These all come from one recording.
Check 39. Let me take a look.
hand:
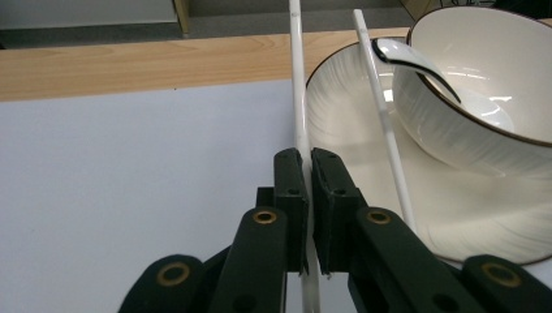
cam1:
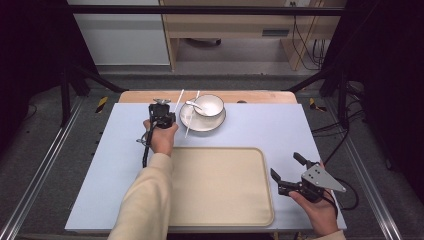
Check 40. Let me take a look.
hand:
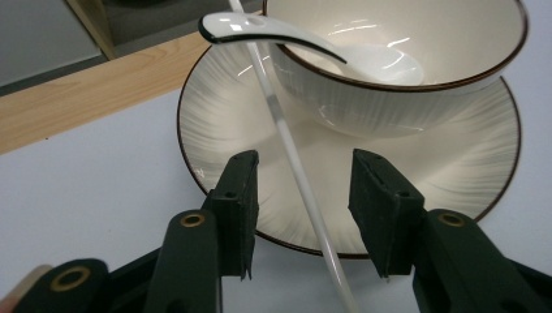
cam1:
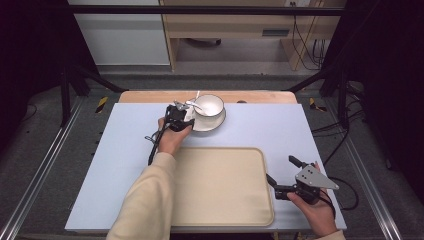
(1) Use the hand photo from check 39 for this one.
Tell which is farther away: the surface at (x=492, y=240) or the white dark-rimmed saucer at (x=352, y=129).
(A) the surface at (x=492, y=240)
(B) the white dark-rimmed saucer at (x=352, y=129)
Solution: B
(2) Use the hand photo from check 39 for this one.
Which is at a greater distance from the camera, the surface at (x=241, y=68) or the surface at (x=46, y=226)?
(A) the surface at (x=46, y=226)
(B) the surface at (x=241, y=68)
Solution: B
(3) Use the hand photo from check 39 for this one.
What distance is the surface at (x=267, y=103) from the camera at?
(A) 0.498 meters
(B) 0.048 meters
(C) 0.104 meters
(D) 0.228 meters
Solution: D
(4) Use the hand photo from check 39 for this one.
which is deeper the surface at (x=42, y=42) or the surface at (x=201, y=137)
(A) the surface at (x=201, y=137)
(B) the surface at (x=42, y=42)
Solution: B
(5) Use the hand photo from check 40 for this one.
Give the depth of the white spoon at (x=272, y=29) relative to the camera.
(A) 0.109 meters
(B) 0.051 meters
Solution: A
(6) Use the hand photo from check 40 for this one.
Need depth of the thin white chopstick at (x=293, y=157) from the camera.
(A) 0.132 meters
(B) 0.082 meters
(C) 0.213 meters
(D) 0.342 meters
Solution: A
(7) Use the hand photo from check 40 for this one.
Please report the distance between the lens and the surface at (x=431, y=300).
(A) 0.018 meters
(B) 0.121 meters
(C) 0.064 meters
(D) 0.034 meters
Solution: C
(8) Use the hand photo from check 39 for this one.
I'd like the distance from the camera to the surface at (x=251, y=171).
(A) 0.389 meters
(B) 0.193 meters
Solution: B
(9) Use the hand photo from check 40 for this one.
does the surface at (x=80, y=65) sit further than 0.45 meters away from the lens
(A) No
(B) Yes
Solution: B
